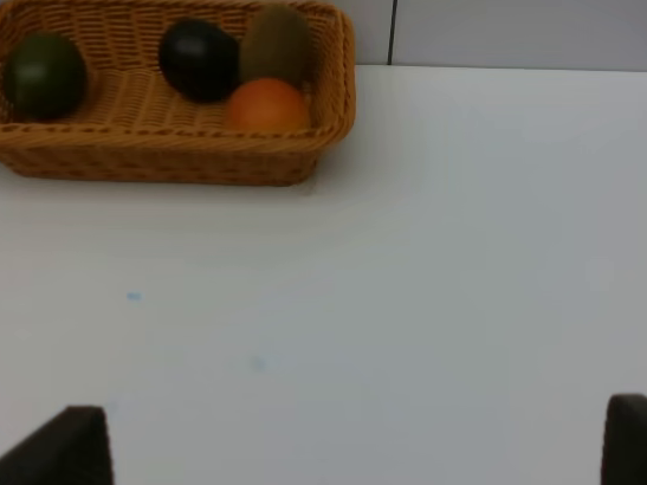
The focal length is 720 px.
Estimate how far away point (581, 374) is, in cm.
45.7
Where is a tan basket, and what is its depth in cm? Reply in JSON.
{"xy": [134, 131], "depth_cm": 51.4}
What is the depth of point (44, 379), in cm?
43.7
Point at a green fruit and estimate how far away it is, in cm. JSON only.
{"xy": [44, 72], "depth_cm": 56.8}
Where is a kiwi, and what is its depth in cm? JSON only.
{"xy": [276, 49], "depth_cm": 60.1}
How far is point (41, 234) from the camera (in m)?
0.52
